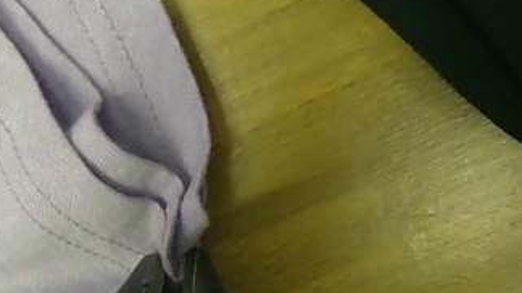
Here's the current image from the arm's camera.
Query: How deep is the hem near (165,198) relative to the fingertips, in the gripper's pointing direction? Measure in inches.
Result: 0.4
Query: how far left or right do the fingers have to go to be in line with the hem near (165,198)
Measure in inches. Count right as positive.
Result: -0.1
